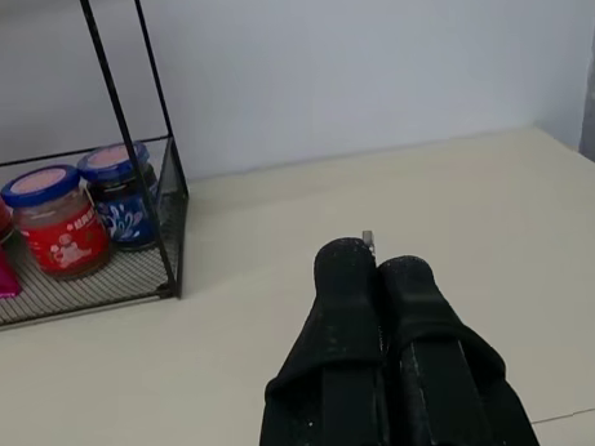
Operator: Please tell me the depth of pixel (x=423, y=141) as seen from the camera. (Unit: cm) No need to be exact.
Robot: 59 cm
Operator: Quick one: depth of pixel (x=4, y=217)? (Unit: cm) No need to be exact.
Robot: 48 cm
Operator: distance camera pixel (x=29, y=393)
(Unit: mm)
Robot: 313 mm
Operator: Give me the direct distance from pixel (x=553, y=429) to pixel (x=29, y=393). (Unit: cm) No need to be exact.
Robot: 30 cm
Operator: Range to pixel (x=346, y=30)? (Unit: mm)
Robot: 536 mm
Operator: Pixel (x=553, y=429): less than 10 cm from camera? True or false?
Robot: False
